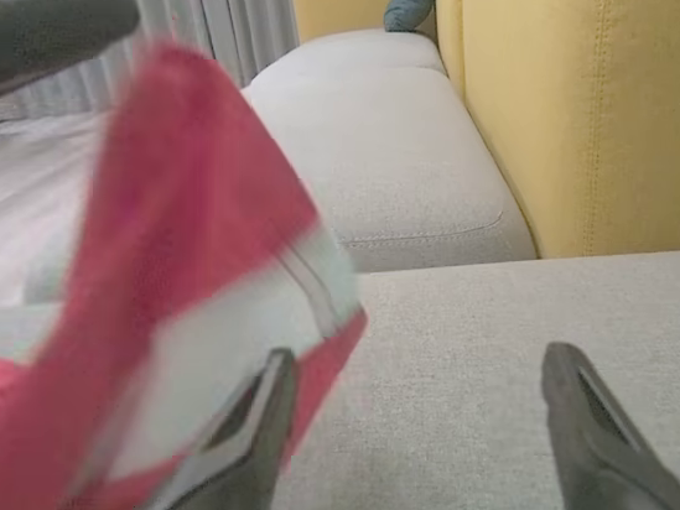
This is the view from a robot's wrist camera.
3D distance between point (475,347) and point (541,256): 373 mm.
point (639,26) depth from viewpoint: 476 mm.
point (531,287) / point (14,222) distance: 2008 mm.
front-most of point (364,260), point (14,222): Point (364,260).
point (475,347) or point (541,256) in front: Point (475,347).
